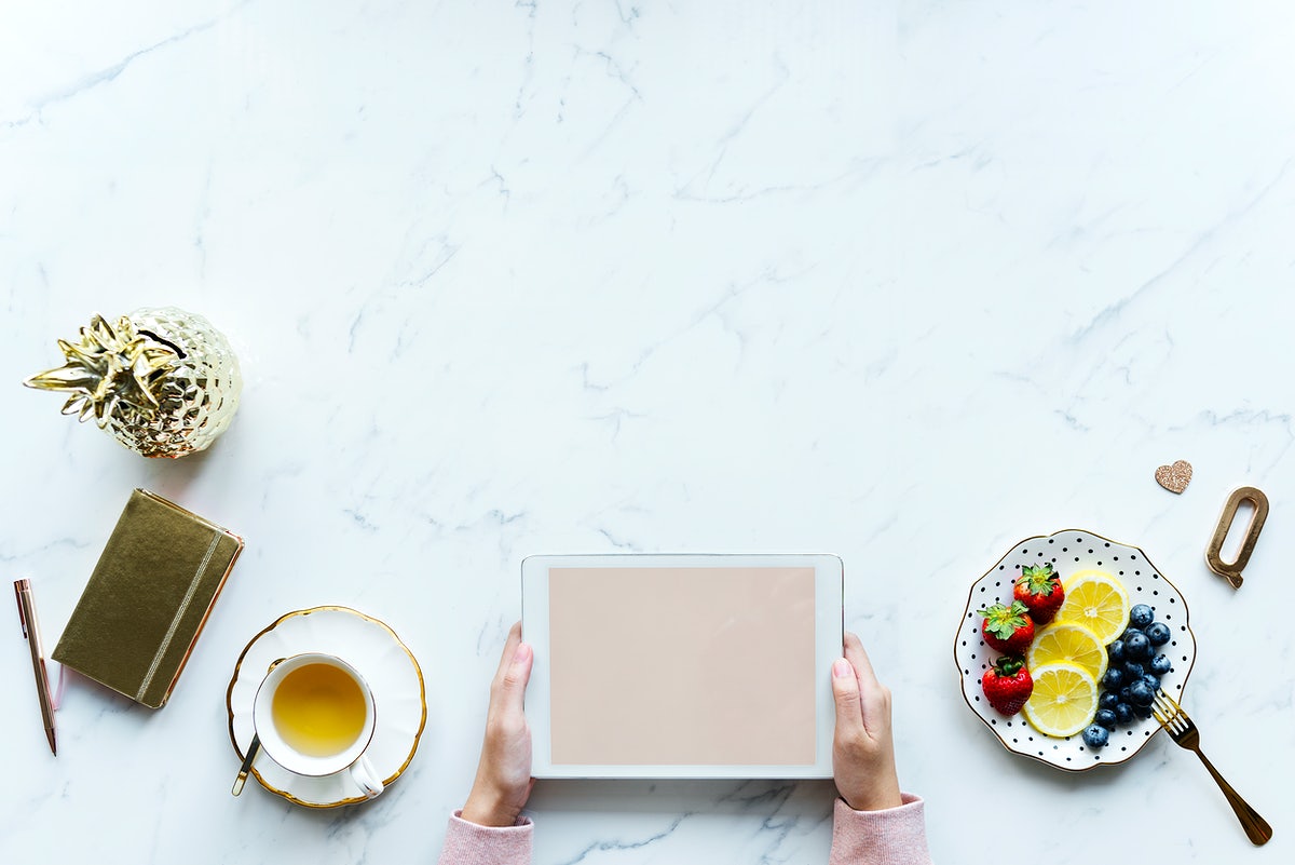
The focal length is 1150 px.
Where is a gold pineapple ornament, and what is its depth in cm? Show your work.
Position in the image: (150, 379)
Edge pixels: (24, 382), (239, 392)
Apparent size = sqrt((239 - 24)^2 + (392 - 382)^2) = 215 px
Real size ≈ 15.3 cm
Depth = focal length * real size / apparent size = 1150 * 15.3 / 215 = 81.8 cm
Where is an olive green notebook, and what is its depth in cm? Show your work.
Position in the image: (147, 598)
Edge pixels: (105, 684), (190, 513)
Apparent size = sqrt((190 - 105)^2 + (684 - 513)^2) = 191 px
Real size ≈ 14.5 cm
Depth = focal length * real size / apparent size = 1150 * 14.5 / 191 = 87.3 cm
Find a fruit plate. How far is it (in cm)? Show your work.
Position in the image: (1064, 565)
Edge pixels: (1018, 752), (1119, 544)
Apparent size = sqrt((1119 - 1018)^2 + (752 - 544)^2) = 231 px
Real size ≈ 17.2 cm
Depth = focal length * real size / apparent size = 1150 * 17.2 / 231 = 85.6 cm
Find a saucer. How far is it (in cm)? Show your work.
Position in the image: (376, 671)
Edge pixels: (272, 624), (399, 774)
Apparent size = sqrt((399 - 272)^2 + (774 - 624)^2) = 197 px
Real size ≈ 14.9 cm
Depth = focal length * real size / apparent size = 1150 * 14.9 / 197 = 87.0 cm
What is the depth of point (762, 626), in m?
0.844
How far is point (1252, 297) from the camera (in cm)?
88.6
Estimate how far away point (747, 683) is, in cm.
84.5
